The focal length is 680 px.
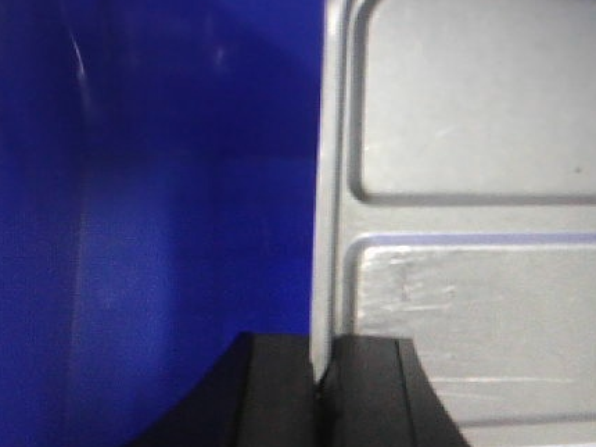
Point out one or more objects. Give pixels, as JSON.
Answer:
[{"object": "blue box wall", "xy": [49, 211]}]

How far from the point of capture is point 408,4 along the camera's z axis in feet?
0.42

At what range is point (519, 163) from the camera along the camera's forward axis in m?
0.13

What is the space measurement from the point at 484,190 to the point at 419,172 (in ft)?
0.05

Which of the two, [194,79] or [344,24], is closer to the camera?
[344,24]

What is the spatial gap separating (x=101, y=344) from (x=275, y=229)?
0.11m

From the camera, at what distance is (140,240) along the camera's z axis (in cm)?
35.6

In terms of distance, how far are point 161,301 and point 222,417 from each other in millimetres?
261

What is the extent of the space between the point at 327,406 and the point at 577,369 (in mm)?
71

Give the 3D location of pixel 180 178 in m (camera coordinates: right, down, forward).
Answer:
(-0.065, -0.025, 0.381)

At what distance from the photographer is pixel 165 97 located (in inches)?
14.00

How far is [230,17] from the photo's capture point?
32.1cm

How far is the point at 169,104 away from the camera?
359mm

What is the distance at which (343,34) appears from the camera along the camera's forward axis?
12.7 cm

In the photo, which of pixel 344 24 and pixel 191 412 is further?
pixel 344 24

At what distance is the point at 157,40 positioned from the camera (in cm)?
32.7

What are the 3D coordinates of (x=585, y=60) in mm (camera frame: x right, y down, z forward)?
(55, -31, 133)

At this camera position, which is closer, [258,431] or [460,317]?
[258,431]
